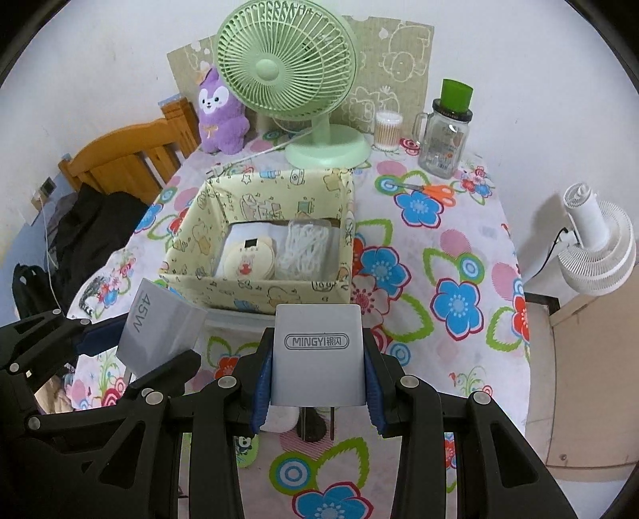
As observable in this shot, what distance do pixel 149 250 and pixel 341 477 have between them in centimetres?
45.4

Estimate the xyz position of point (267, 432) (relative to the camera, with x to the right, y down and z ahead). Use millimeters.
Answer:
(-55, 174, 224)

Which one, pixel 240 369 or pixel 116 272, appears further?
pixel 116 272

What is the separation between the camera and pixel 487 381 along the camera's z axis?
0.734 feet

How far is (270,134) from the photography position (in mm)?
519

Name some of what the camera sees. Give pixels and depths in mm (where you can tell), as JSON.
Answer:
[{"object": "white fan", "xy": [594, 247]}, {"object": "cotton-swab jar", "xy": [387, 129], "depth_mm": 405}, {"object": "wooden chair", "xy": [127, 160], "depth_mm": 610}, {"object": "green desk fan", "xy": [288, 79], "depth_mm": 241}, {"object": "yellow patterned storage box", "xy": [255, 287], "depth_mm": 205}, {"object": "glass mug jar", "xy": [447, 136]}]

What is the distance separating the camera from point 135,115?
1.581 ft

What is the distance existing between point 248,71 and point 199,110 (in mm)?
272

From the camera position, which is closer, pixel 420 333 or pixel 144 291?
pixel 144 291

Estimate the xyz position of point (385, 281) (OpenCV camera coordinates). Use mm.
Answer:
(85, 11, 304)

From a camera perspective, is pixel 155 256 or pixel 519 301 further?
pixel 155 256

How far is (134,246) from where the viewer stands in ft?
1.250

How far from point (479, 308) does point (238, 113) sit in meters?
0.569

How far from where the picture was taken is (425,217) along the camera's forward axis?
35.2 cm

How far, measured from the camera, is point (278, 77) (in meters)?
0.240

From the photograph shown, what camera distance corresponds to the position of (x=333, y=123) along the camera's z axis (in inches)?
19.50

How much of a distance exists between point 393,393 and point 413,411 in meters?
0.011

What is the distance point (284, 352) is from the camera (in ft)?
0.319
